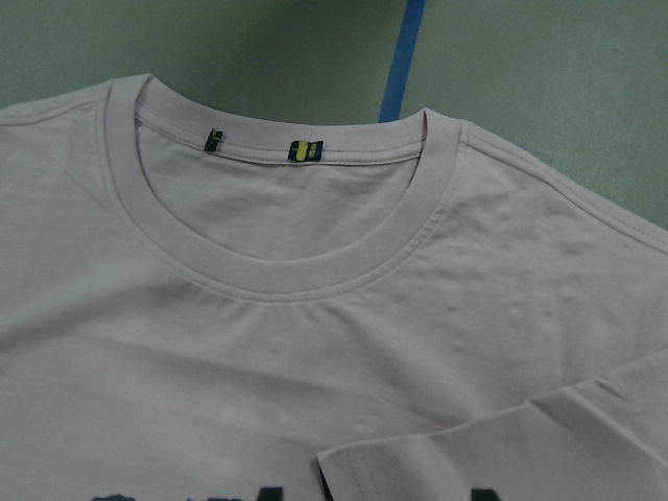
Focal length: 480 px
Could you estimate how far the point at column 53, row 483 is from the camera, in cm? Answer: 21.1
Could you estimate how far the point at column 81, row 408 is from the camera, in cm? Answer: 22.0
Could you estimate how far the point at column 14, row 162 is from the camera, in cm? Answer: 26.3
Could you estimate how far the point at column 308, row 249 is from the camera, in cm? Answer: 23.4
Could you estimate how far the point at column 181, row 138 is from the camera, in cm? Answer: 25.8
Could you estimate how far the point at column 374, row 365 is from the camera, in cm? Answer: 21.5
